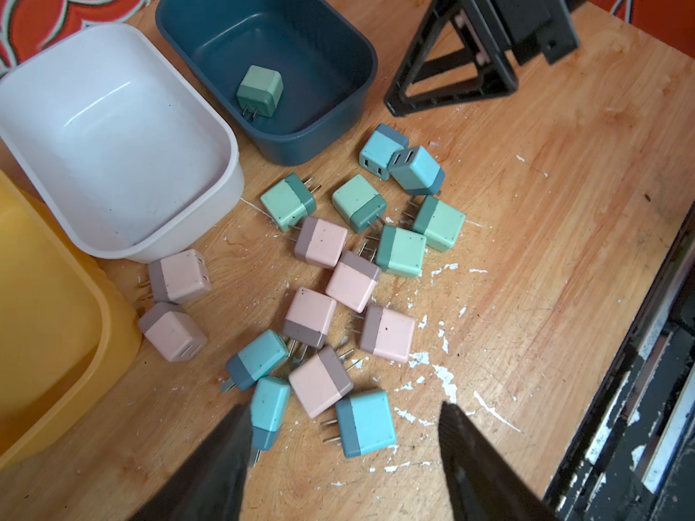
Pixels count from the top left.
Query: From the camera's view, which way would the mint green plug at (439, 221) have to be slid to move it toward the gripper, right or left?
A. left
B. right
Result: A
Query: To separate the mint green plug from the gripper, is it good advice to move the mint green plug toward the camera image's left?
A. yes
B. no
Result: B
